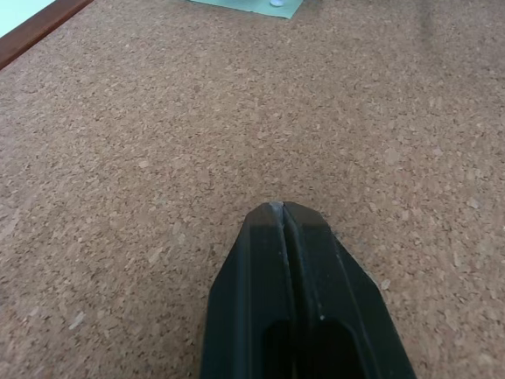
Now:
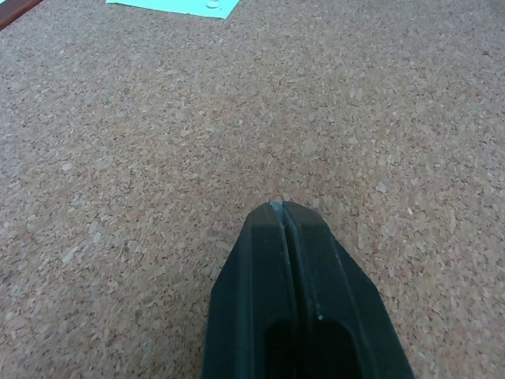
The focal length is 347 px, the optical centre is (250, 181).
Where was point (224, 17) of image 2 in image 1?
[289, 16]
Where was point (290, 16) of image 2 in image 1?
[357, 18]
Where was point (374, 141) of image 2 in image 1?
[459, 153]
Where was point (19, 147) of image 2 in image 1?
[93, 141]
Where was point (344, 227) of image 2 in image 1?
[437, 242]
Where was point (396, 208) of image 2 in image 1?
[490, 226]
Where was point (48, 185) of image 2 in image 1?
[126, 182]
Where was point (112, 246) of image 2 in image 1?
[197, 249]
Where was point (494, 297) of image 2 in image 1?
out of view
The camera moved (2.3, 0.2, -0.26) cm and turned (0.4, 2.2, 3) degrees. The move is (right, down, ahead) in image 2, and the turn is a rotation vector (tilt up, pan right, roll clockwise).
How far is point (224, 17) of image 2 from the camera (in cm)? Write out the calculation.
Match in image 1: (289, 16)
Lens distortion: small
Corrected for the turn = (289, 16) rotated by (-0.4, -2.2, -3) degrees = (267, 18)
Disparity in x = 267 - 224 = 43 px
Pixels from centre = 267 - 250 = 17 px
Depth = (focal length * move right - pixels from centre * move ahead) / disparity = (347 * 2.3 - 17 * (-0.26)) / 43 = (798.1 - (-4.42)) / 43 = 802.52 / 43 = 18.7 cm
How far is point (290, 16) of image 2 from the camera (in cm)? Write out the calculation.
Match in image 1: (357, 18)
Lens distortion: small
Corrected for the turn = (357, 18) rotated by (-0.4, -2.2, -3) degrees = (334, 18)
Disparity in x = 334 - 290 = 44 px
Pixels from centre = 334 - 250 = 84 px
Depth = (focal length * move right - pixels from centre * move ahead) / disparity = (347 * 2.3 - 84 * (-0.26)) / 44 = (798.1 - (-21.84)) / 44 = 819.94 / 44 = 18.6 cm
